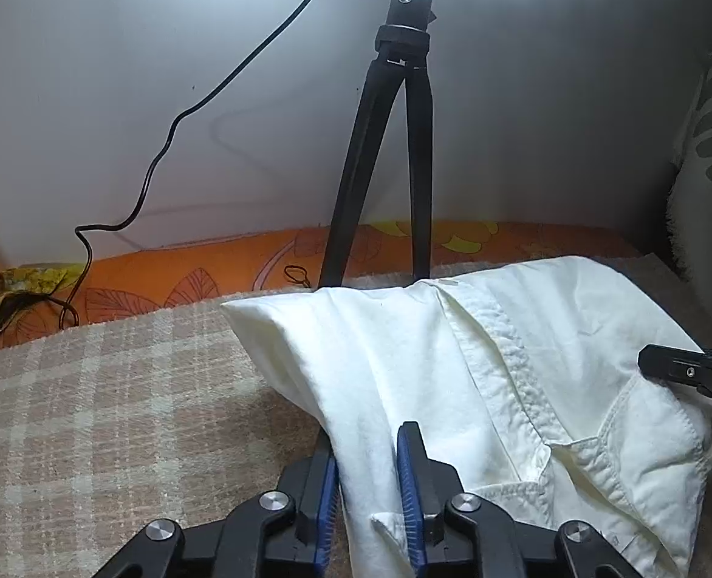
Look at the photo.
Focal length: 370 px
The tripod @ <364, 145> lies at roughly 20 centimeters from the camera.
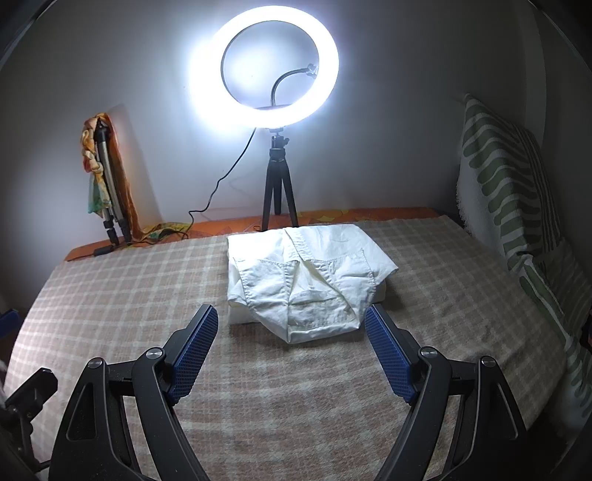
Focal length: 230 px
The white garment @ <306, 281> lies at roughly 32 centimeters from the camera.
